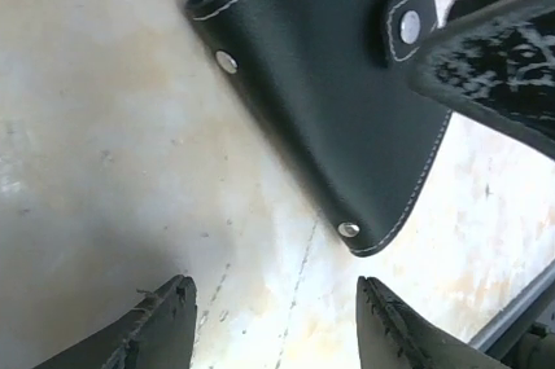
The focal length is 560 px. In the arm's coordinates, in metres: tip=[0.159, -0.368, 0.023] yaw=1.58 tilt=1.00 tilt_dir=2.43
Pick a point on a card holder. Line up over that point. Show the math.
Card holder: at (309, 51)
Spot straight below the gripper: (221, 275)
Error right in the picture ≈ 0.015 m
Error up in the picture ≈ 0.063 m
Picture right, in the arm's axes = (cos(yaw), sin(yaw)) = (cos(1.58), sin(1.58)) = (-0.009, 1.000)
Picture up, in the arm's axes = (-sin(yaw), cos(yaw)) = (-1.000, -0.009)
Move = error right × picture right + error up × picture up = 0.015 × (-0.009, 1.000) + 0.063 × (-1.000, -0.009) = (-0.063, 0.014) m
New position = tip + move = (0.159, -0.368) + (-0.063, 0.014) = (0.096, -0.354) m
Distance to move = √((-0.063)² + 0.014²) = 0.065 m
Lined up already (within 0.02 m)? 0.065 ≥ 0.02, so no
